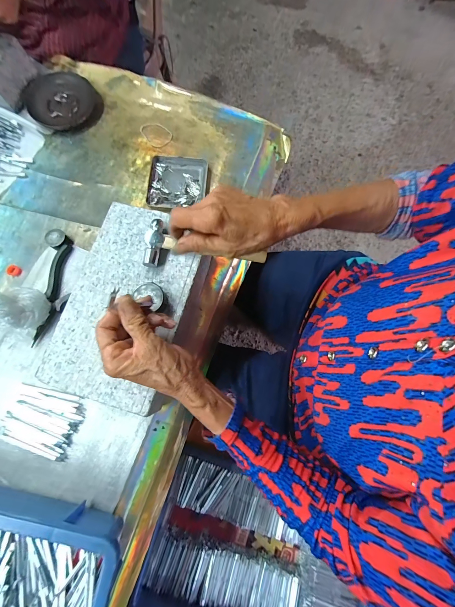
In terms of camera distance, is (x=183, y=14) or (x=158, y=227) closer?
(x=158, y=227)

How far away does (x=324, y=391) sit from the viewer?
301 millimetres

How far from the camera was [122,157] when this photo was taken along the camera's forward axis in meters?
0.468

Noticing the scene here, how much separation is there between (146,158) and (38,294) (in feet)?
0.952

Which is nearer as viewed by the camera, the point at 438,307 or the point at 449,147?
the point at 438,307

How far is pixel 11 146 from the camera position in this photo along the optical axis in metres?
0.472

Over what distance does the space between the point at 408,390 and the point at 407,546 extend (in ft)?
0.339

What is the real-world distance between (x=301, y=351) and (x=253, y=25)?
5.916 feet

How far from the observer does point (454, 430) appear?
6.45 inches

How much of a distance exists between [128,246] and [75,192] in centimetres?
20.7

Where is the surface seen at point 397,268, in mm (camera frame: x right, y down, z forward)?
(183, -38, 283)

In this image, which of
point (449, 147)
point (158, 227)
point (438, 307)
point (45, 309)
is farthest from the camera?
point (449, 147)

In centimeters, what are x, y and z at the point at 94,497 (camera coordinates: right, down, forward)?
(-17.2, 25.1, 34.0)

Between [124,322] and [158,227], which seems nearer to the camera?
[124,322]

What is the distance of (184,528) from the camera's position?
56.9 cm

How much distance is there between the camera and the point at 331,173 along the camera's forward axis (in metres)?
1.087

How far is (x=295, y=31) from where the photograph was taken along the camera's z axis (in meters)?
1.344

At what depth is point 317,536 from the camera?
239mm

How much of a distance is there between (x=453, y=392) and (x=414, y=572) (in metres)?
0.119

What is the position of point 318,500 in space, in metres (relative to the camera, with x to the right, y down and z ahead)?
(0.085, 0.184, 0.246)

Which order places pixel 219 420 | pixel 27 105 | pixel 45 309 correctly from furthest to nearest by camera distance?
pixel 27 105 → pixel 45 309 → pixel 219 420

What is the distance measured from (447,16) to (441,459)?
204.2cm

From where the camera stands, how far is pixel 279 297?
46.7 centimetres
